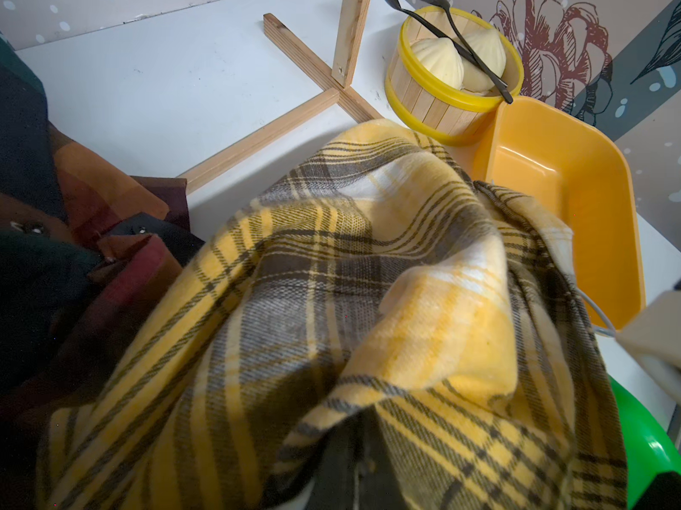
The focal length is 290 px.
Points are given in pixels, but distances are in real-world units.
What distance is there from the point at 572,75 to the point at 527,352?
504mm

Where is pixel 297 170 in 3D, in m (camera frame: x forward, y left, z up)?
(0.189, 0.028, 0.053)

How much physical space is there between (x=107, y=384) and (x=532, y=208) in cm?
22.2

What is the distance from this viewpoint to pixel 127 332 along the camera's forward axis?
15.7 centimetres

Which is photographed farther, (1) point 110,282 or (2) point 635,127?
(2) point 635,127

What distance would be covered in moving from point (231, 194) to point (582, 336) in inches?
11.11

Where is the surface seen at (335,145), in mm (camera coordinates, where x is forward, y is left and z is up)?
(207, 4, 75)

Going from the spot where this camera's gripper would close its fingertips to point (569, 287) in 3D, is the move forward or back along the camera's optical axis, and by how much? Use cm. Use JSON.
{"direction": "forward", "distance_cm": 4.8}

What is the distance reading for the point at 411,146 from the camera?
0.203 metres

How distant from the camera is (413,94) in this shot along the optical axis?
331 mm

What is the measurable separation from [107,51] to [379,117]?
1.027ft

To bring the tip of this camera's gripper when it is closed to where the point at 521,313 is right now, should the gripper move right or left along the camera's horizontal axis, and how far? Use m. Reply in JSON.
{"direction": "right", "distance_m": 0.081}

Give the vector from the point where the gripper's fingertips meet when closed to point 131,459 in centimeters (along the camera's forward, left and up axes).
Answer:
(0.7, 7.6, -1.8)

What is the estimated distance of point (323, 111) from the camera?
0.346m

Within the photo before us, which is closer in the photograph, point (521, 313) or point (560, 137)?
point (521, 313)

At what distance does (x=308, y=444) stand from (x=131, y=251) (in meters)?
0.156

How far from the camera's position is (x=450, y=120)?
32.7 cm

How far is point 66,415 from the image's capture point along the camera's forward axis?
0.110 metres

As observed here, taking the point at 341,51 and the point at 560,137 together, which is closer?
the point at 341,51

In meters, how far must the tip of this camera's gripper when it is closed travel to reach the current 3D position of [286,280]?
0.060

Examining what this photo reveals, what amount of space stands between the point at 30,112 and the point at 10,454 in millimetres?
169

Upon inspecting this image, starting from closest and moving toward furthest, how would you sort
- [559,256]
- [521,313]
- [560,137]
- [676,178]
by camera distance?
[521,313]
[559,256]
[560,137]
[676,178]

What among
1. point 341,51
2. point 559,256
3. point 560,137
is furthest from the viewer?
point 560,137

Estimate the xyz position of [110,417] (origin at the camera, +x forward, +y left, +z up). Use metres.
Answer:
(0.103, 0.080, -0.053)

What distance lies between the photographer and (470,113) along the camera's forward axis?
32.0cm

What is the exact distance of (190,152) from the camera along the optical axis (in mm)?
295

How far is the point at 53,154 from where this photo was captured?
0.667 ft
